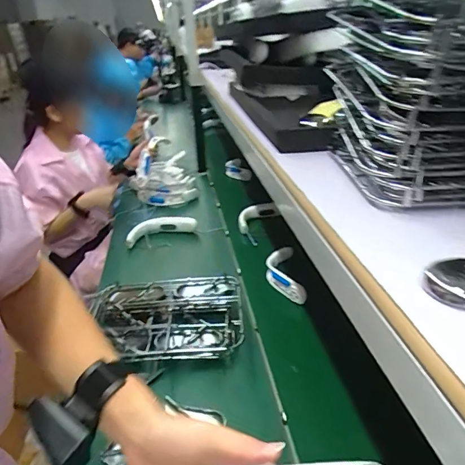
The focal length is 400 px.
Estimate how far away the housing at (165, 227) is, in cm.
135.6
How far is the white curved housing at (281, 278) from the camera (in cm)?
106.4
